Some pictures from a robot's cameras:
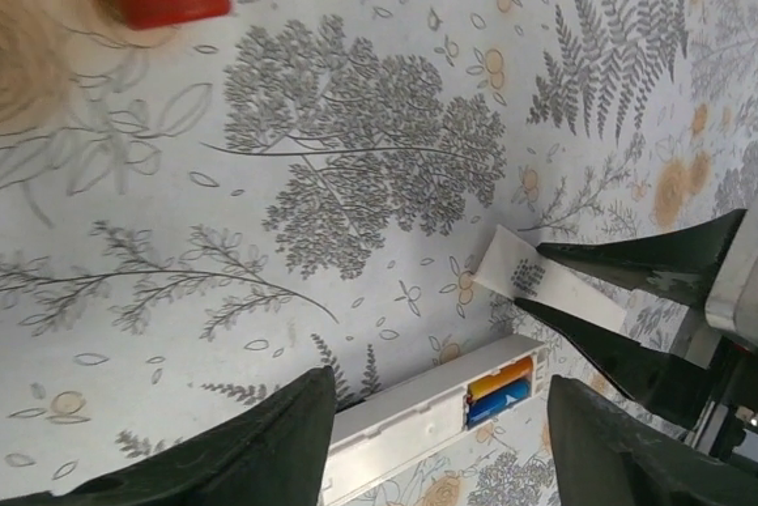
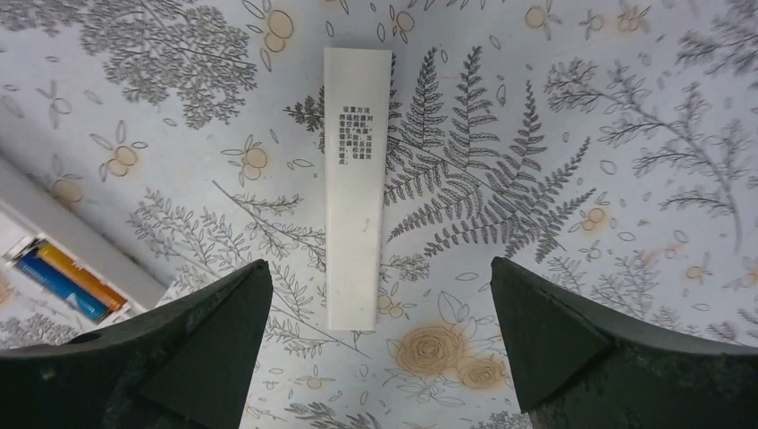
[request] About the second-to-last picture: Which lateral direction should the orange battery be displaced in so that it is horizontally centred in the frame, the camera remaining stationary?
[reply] Left
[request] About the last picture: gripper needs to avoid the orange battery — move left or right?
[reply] Right
